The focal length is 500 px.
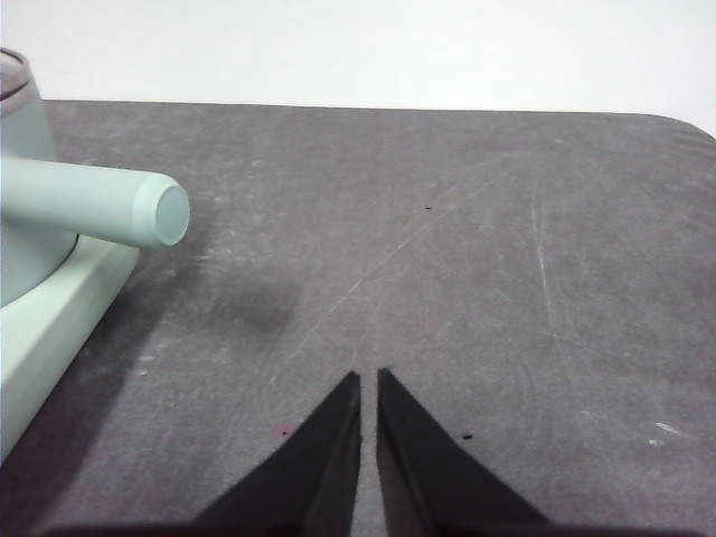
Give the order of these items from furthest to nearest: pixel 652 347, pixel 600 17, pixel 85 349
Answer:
pixel 600 17
pixel 652 347
pixel 85 349

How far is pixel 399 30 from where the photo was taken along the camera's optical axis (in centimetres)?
63.6

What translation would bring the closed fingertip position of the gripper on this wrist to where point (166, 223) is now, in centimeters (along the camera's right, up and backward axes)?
(-8.2, 4.7, -8.1)

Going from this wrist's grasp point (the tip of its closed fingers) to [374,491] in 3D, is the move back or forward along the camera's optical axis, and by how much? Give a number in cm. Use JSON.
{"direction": "forward", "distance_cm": 10.3}

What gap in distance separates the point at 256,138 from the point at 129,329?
33.3 cm

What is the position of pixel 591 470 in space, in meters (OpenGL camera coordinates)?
(0.106, -0.097, -0.240)

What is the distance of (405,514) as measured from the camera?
0.085 meters

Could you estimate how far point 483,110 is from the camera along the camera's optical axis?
696mm

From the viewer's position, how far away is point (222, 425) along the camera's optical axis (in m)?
0.252

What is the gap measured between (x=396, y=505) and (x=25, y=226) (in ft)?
0.733

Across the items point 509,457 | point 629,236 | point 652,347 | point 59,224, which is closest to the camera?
point 59,224

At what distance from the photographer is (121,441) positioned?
0.242m

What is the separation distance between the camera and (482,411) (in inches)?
10.50

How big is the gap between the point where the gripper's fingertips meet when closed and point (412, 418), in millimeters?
29

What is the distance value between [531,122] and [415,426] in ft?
2.131

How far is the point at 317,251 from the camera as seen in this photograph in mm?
390

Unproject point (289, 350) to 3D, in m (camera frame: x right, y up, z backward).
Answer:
(-0.046, -0.050, -0.298)

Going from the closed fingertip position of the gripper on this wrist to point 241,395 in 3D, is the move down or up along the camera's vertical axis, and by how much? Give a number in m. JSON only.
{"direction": "down", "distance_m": 0.039}

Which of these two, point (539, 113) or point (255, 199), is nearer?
point (255, 199)

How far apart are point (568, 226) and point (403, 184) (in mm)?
158

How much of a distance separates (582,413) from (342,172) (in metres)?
0.331

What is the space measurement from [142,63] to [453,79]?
16.08 inches

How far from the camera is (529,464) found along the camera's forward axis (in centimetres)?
24.1

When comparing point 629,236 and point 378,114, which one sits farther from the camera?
point 378,114

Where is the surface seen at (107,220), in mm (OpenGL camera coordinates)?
(-101, 18, -199)

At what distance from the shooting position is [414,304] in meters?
0.339

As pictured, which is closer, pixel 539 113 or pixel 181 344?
pixel 181 344
